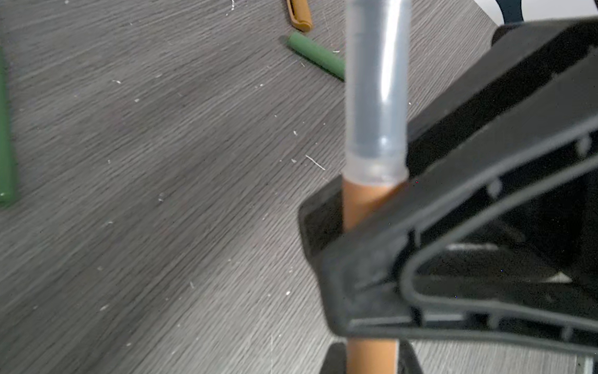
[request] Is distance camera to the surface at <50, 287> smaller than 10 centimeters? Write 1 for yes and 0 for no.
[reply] 0
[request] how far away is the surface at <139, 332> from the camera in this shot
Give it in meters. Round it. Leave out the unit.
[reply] 0.18
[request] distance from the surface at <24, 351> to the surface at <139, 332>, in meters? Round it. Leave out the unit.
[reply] 0.04
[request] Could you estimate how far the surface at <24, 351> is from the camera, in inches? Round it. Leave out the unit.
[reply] 7
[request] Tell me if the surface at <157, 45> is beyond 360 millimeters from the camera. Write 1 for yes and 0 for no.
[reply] 0
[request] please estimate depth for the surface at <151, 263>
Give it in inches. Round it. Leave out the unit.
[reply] 8
